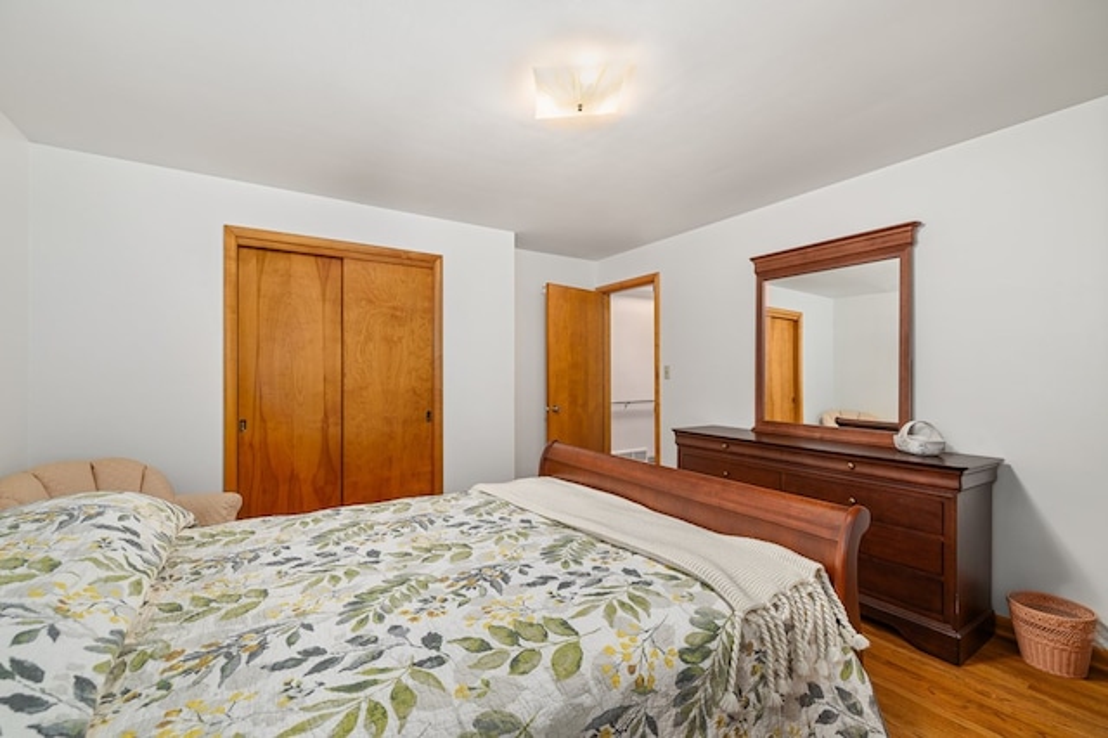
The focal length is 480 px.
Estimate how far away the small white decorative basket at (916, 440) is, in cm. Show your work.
Opposite edges: (893, 436), (946, 447)
Actual size ≈ 27.1 cm
Size in pixels = √((946 − 893)² + (447 − 436)²) = 54 px
Distance from the camera = focal length × actual size ÷ size in pixels = 480 × 27.1 ÷ 54 = 240.9 cm
